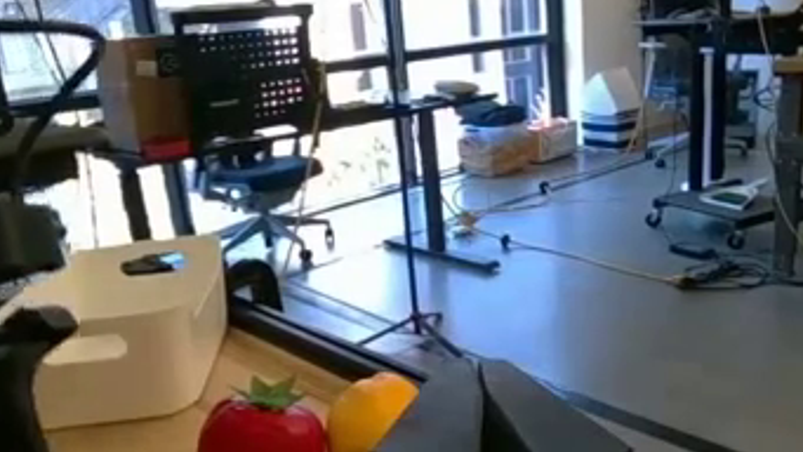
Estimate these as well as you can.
Sideways move to line up with the yellow fruit located at (377, 399), please. I need it in inches.
left 1.2 in
Left or right: which way must the jaws travel to line up with the red fruit located at (262, 448)?
left
how far is the yellow fruit located at (377, 399) off the gripper line vertically in the hand cam
I need it in inches.
down 6.4 in
To have my jaws aim straight at the red fruit located at (262, 448), which way in my camera view: up or down?
down
